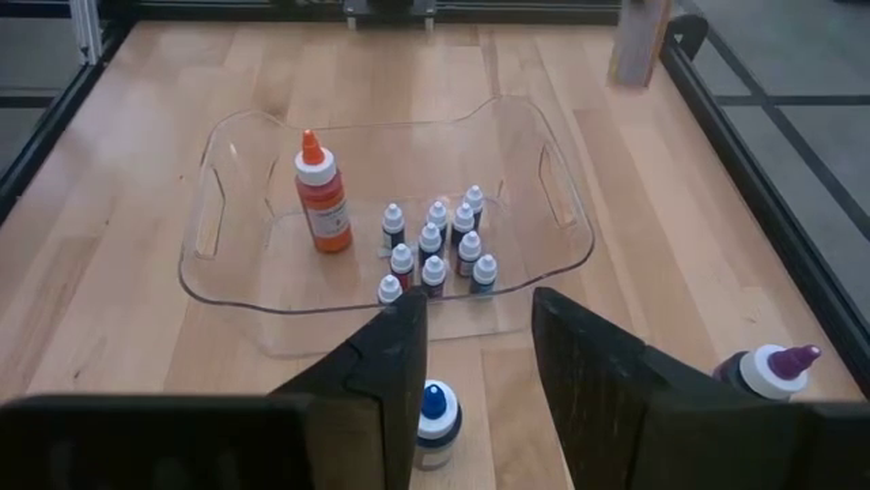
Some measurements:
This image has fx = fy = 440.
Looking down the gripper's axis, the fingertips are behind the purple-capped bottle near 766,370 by 116 millimetres.
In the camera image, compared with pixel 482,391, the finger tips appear higher.
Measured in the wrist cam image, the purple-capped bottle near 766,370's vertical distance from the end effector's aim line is 101 millimetres down.
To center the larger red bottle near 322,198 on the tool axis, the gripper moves 96 millimetres to the left and 28 millimetres down.
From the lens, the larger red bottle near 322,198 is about 334 millimetres away.
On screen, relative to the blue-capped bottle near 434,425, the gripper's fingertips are higher.
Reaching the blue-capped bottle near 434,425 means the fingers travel 11 millimetres to the left, 113 millimetres down and 87 millimetres forward.
